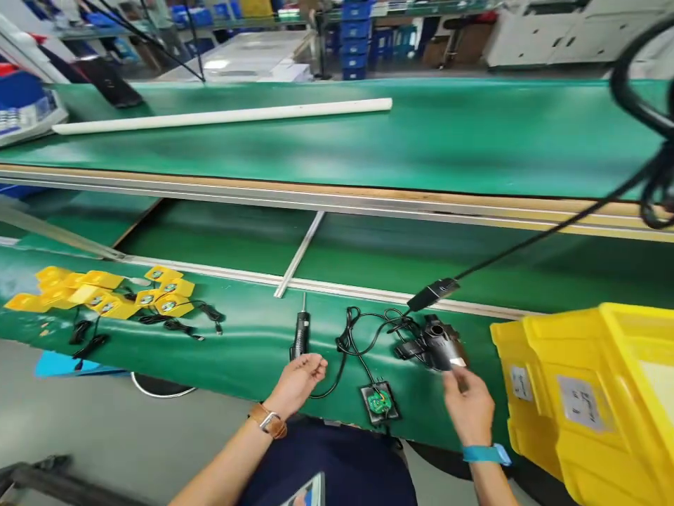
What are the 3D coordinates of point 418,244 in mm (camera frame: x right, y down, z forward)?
(307, -43, 844)

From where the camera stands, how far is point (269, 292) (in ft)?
2.409

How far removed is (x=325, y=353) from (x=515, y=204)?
60.1 centimetres

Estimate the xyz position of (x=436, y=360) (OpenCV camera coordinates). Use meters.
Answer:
(0.236, 0.338, 0.527)

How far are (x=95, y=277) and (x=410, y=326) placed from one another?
3.454 feet

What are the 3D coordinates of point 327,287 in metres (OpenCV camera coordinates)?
(-0.034, 0.150, 0.723)

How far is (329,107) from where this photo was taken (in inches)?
14.23

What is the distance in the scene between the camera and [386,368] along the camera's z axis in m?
0.568

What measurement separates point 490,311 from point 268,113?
83.0 centimetres

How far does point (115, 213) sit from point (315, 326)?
1008mm

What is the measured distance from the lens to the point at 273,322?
2.217 ft

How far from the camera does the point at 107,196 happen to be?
2.795 ft

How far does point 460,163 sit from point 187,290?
0.880 m

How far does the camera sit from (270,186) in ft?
0.920

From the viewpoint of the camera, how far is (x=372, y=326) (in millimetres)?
634

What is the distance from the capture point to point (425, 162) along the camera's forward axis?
1.498 ft

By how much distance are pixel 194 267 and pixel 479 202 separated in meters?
0.883

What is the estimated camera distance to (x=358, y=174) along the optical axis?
1.596 ft
